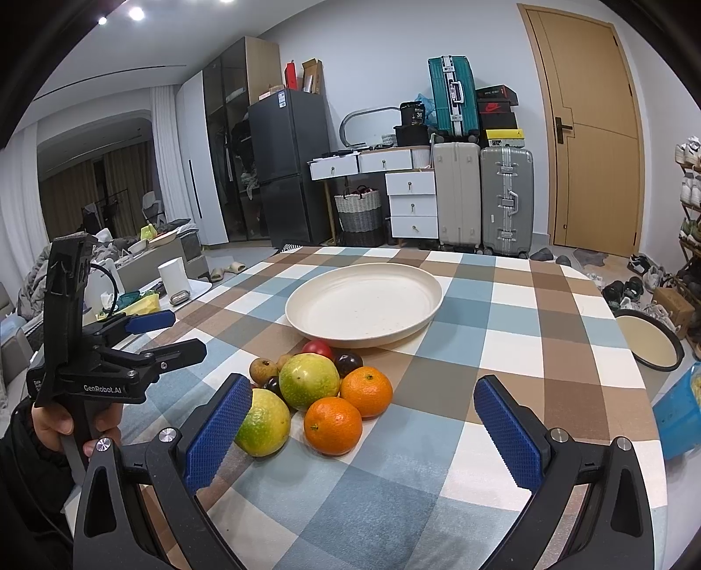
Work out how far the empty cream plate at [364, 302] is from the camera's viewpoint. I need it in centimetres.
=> About 40.2 centimetres from the camera.
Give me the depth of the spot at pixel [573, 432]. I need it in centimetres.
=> Roughly 15.9 centimetres from the viewpoint.
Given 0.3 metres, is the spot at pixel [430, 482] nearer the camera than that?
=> Yes
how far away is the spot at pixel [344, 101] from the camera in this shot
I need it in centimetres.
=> The spot at pixel [344, 101] sits about 211.5 centimetres away.
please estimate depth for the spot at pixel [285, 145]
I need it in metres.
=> Looks like 2.114 metres.
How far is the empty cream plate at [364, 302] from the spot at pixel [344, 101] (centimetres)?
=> It's about 264.5 centimetres.
